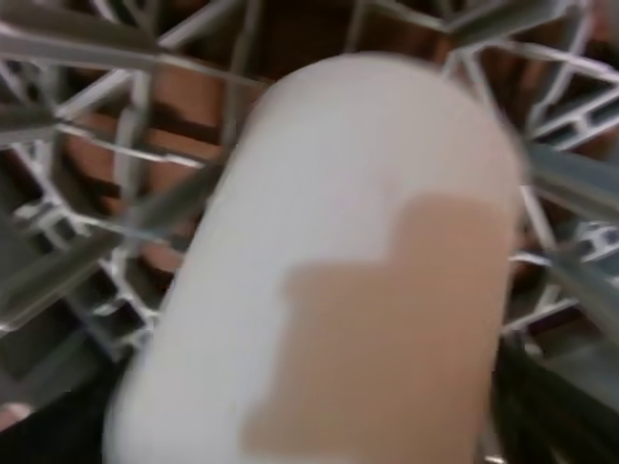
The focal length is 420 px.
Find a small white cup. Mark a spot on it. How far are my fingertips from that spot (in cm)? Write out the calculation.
Where the fingertips would meet: pixel (313, 383), depth ≈ 9.5 cm
Small white cup: pixel (319, 258), depth ≈ 7.2 cm
Ahead = object depth - fingertip depth = 7.2 - 9.5 = -2.3 cm
Right of the fingertips ≈ 0.1 cm
Down from the fingertips ≈ -3.0 cm
Total distance = √(ahead² + right² + down²) = √((-2.3)² + 0.1² + (-3.0)²) = 3.8 cm
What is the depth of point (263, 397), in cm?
6.5
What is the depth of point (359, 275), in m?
0.072
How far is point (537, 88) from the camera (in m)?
0.159
